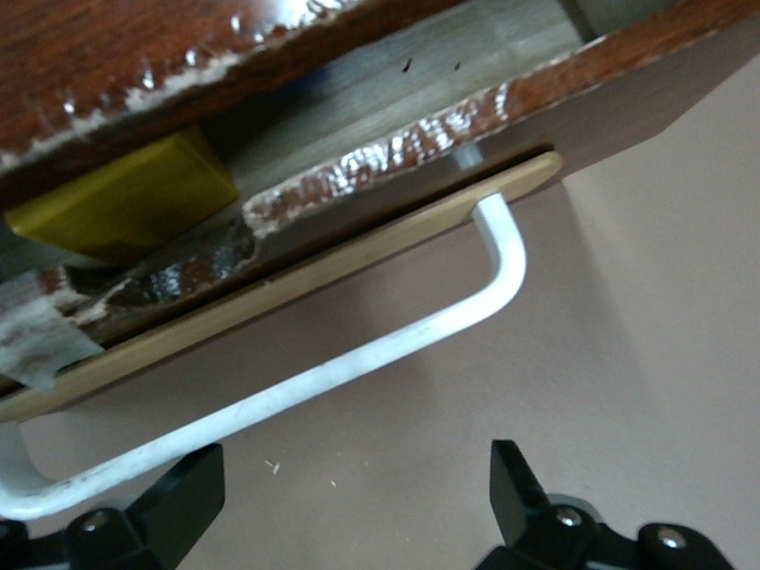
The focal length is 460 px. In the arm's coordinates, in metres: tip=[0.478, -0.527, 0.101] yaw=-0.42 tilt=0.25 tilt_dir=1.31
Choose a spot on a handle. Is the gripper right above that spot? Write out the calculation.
Handle: at (392, 346)
Where the gripper would land: (375, 425)
Offset right in the image ~ 0.015 m
Offset up in the image ~ 0.040 m
Image right, in the arm's axes = (cos(yaw), sin(yaw)) = (cos(-0.42), sin(-0.42)) = (0.913, -0.408)
Image up, in the arm's axes = (-sin(yaw), cos(yaw)) = (0.408, 0.913)
Move = offset right * image right + offset up * image up = 0.015 * (0.913, -0.408) + 0.040 * (0.408, 0.913) = (0.030, 0.030) m
Target = tip + move = (0.478, -0.527) + (0.030, 0.030) = (0.508, -0.497) m
Distance to move = sqrt(0.030**2 + 0.030**2) = 0.042 m
Lined up (within 0.02 m)? 0.042 >= 0.02, so no
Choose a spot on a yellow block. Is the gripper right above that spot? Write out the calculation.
Yellow block: at (118, 202)
Where the gripper would land: (375, 425)
Offset right in the image ~ -0.047 m
Offset up in the image ~ 0.073 m
Image right, in the arm's axes = (cos(yaw), sin(yaw)) = (cos(-0.42), sin(-0.42)) = (0.913, -0.408)
Image up, in the arm's axes = (-sin(yaw), cos(yaw)) = (0.408, 0.913)
Move = offset right * image right + offset up * image up = -0.047 * (0.913, -0.408) + 0.073 * (0.408, 0.913) = (-0.013, 0.086) m
Target = tip + move = (0.478, -0.527) + (-0.013, 0.086) = (0.465, -0.441) m
Distance to move = sqrt((-0.013)**2 + 0.086**2) = 0.087 m
Lined up (within 0.02 m)? 0.087 >= 0.02, so no
